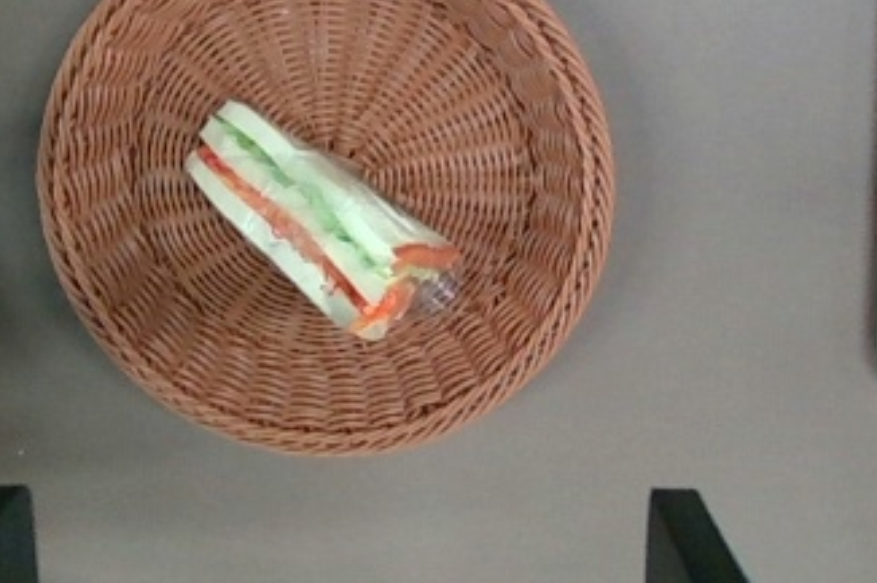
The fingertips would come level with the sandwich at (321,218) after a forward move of 32.7 cm.
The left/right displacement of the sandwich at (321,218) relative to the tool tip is 3.5 cm left.
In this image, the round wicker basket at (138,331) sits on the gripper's left.
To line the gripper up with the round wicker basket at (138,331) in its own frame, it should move 14.1 cm left and 10.0 cm down.
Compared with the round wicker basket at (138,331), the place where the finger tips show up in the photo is lower.
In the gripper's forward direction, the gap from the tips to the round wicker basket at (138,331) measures 38.7 cm.
